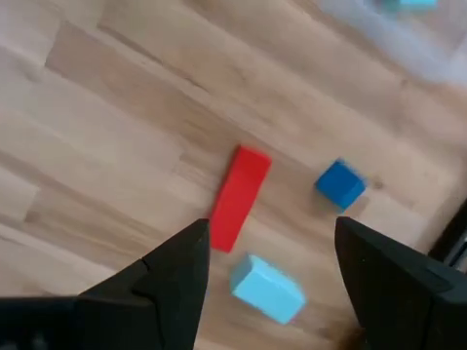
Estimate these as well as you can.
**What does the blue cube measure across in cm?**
3.8 cm

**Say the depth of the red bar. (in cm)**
26.2 cm

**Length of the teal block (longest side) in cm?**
6.8 cm

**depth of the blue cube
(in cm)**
27.3 cm

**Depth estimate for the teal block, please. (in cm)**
26.7 cm

